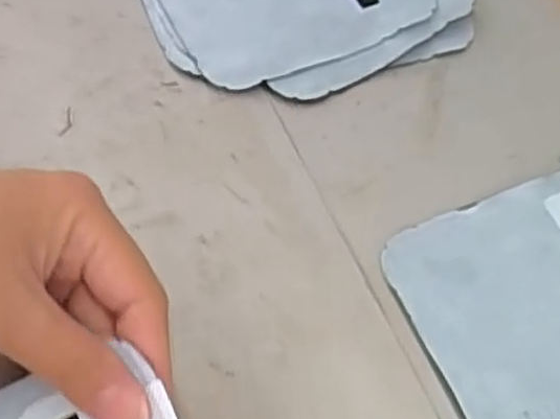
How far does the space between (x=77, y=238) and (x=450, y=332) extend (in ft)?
0.505

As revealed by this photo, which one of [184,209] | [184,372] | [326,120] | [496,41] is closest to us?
[184,372]

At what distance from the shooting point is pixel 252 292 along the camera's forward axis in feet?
1.046

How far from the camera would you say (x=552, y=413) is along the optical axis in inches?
11.79

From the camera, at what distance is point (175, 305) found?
0.312 meters

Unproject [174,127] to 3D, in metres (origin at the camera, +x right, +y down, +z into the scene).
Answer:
(-0.049, -0.038, 0.358)

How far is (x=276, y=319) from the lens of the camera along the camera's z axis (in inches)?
12.34

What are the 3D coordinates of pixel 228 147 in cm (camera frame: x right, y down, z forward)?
(-2.3, -2.8, 35.2)

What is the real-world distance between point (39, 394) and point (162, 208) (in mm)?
106

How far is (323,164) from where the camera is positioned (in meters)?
0.355

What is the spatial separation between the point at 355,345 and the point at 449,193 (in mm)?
85

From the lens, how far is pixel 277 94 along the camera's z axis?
0.368m

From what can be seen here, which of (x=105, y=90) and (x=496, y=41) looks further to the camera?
(x=496, y=41)

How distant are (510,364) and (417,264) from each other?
0.052 meters

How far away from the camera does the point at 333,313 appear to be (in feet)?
1.042

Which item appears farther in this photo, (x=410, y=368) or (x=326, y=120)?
(x=326, y=120)

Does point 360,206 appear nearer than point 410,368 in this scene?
No

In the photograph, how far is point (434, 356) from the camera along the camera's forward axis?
1.018ft

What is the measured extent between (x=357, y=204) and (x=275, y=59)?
0.080 m

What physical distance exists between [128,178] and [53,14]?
0.112 meters

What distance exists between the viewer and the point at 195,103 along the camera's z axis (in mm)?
366

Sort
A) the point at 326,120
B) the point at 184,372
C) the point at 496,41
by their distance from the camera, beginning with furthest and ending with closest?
the point at 496,41, the point at 326,120, the point at 184,372

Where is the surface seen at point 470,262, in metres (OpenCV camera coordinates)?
(0.078, 0.022, 0.335)
